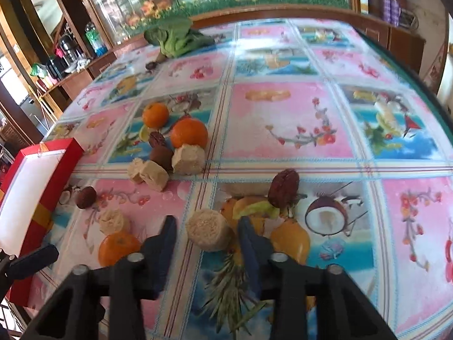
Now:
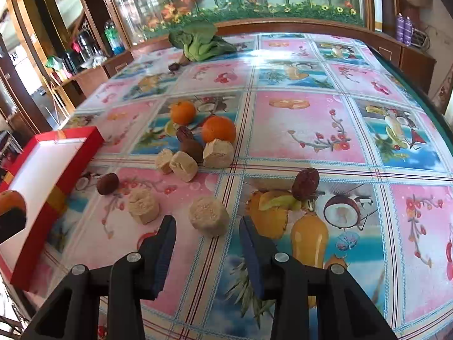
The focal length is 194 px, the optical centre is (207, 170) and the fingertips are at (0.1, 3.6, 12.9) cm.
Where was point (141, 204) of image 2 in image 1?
[111, 224]
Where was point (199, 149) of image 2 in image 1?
[168, 156]
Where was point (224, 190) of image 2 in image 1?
[197, 198]
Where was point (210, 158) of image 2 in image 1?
[180, 165]
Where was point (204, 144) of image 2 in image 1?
[173, 150]
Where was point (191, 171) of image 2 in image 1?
[160, 181]
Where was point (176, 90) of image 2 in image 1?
[152, 90]
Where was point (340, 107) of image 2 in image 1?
[325, 94]
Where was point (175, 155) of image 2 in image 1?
[144, 165]
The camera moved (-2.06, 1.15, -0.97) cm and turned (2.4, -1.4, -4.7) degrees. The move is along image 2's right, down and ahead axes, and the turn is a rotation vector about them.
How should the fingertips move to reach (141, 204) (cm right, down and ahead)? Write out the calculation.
Same point in image 1: (111, 224)
Lens distortion: too large to triangulate
Estimated depth ≈ 15.0 cm
Right of the camera ≈ -5.4 cm
Down from the camera ≈ 2.8 cm
Offset = (right, down, depth) - fingertips = (-5.4, 2.8, 15.0) - (0.1, 3.6, 12.9) = (-5.5, -0.8, 2.1) cm
Between the fingers? no
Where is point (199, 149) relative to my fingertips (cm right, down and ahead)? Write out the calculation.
Same point in image 1: (168, 156)
Lens distortion: small
With the camera's turn undone = (168, 156) rotated by (-2.4, 1.4, 4.7) degrees = (174, 161)
Parallax in x = 174 - 199 = -25 px
Pixels from centre = 174 - 207 = -33 px
Depth = (focal length · move right - pixels from centre · move ahead) / parallax = (194 · (-2.06) - (-33) · (-0.97)) / (-25) = (-399.64 - 32.01) / (-25) = -431.65 / (-25) = 17.3 cm
Right of the camera = (x - centre x) · depth / focal length = (199 - 207) · 17.3 / 194 = -0.7 cm
Down from the camera = (y - centre y) · depth / focal length = (149 - 170) · 17.3 / 194 = -1.9 cm
Offset = (right, down, depth) - fingertips = (-0.7, -1.9, 17.3) - (0.1, 3.6, 12.9) = (-0.8, -5.5, 4.4) cm
Between the fingers? no
